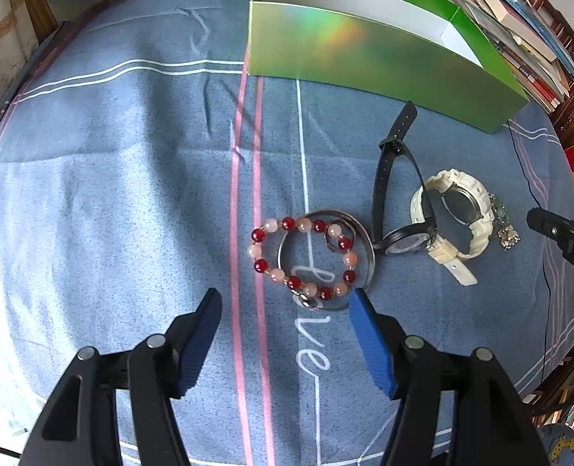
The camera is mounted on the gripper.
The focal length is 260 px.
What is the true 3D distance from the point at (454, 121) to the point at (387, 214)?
Approx. 15.2 centimetres
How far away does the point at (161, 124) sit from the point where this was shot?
Approx. 16.0 centimetres
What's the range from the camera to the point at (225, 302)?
Approx. 13.8 centimetres
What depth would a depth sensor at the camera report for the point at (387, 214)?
Approx. 16.6 centimetres
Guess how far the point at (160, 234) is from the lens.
Approx. 14.2 centimetres
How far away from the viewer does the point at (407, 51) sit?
Approx. 13.9 centimetres
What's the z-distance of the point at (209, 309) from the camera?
Approx. 9.3 centimetres
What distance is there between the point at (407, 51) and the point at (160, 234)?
Approx. 21.7 centimetres
